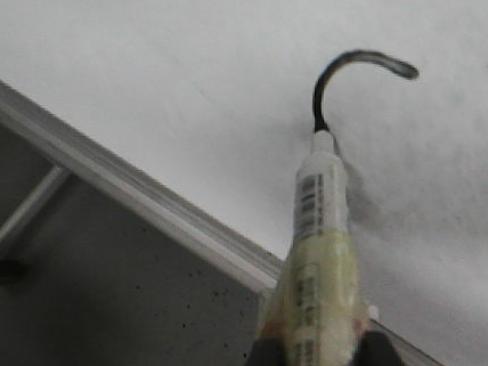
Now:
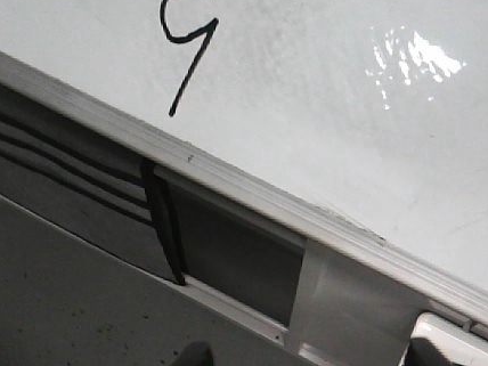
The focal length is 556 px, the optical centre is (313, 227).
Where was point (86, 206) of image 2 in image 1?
hidden
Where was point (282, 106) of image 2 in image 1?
out of view
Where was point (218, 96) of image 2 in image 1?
[411, 249]
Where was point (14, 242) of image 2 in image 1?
hidden
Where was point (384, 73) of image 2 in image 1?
out of view
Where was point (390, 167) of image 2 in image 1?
out of view
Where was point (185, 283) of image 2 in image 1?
hidden
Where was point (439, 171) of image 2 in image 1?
out of view
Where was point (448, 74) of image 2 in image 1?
out of view
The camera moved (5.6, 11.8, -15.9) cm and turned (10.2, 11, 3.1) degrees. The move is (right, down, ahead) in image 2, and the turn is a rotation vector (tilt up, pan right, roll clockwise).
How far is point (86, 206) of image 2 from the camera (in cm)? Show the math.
Same point in image 1: hidden, so can't triangulate
Depth by eye ≈ 61.8 cm
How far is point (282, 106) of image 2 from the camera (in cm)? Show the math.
Same point in image 1: out of view, so can't triangulate
Depth by eye ≈ 33.0 cm
